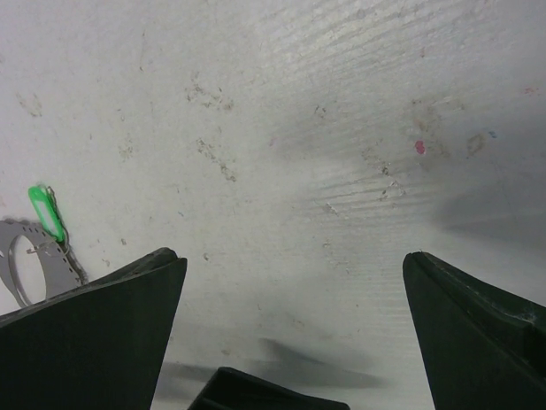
> Compare the depth of the surface at <464, 374> and the surface at <227, 156>. Which is farther?
Looks like the surface at <227, 156>.
> Q: distance between the surface at <227, 156> and the surface at <215, 45>? No need to be exact.
Straight line: 54mm.
> How much is the distance from the surface at <241, 174> to the surface at <464, 374>? No need to be exact.
Best guess: 142mm.
> Determine the additional camera distance of the surface at <241, 174> over the surface at <257, 54>. No need to be exact.
33mm behind.
